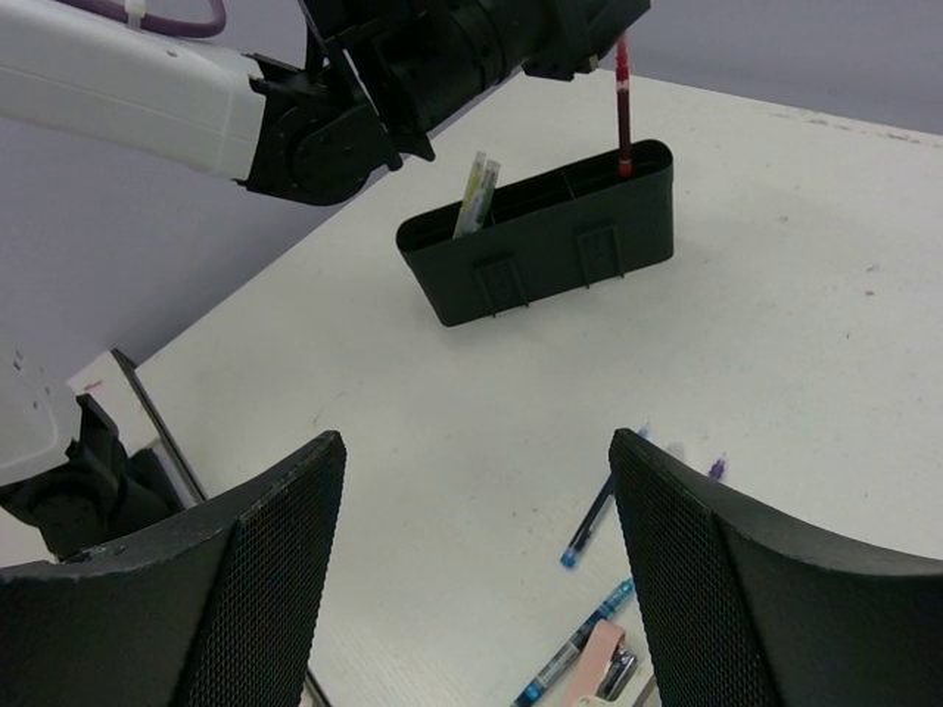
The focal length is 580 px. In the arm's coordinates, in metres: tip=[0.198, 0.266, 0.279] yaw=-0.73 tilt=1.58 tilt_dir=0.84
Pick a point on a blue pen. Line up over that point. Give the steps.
Blue pen: pixel (568, 654)
Going straight down, the gripper lands at: (607, 660)
Error right in the image ≈ -0.026 m
Error up in the image ≈ 0.009 m
Image right, in the arm's axes = (cos(yaw), sin(yaw)) = (cos(-0.73), sin(-0.73)) = (0.745, -0.667)
Image up, in the arm's axes = (-sin(yaw), cos(yaw)) = (0.667, 0.745)
Move = error right × image right + error up × image up = -0.026 × (0.745, -0.667) + 0.009 × (0.667, 0.745) = (-0.013, 0.024) m
New position = tip + move = (0.198, 0.266) + (-0.013, 0.024) = (0.185, 0.290) m
Length of the move = √((-0.013)² + 0.024²) = 0.027 m
Lined up already (within 0.02 m)? 0.027 ≥ 0.02, so no
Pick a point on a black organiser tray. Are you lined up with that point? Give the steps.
Black organiser tray: pixel (575, 227)
Going straight down, the gripper lands at: (607, 660)
Error right in the image ≈ 0.023 m (measured in the arm's xy plane; from this camera angle, the point appears left of the landing spot)
Error up in the image ≈ 0.320 m
Image right, in the arm's axes = (cos(yaw), sin(yaw)) = (cos(-0.73), sin(-0.73)) = (0.745, -0.667)
Image up, in the arm's axes = (-sin(yaw), cos(yaw)) = (0.667, 0.745)
Move = error right × image right + error up × image up = 0.023 × (0.745, -0.667) + 0.320 × (0.667, 0.745) = (0.231, 0.223) m
New position = tip + move = (0.198, 0.266) + (0.231, 0.223) = (0.429, 0.489) m
Length of the move = √(0.231² + 0.223²) = 0.321 m
Lined up (within 0.02 m)? 0.321 ≥ 0.02, so no
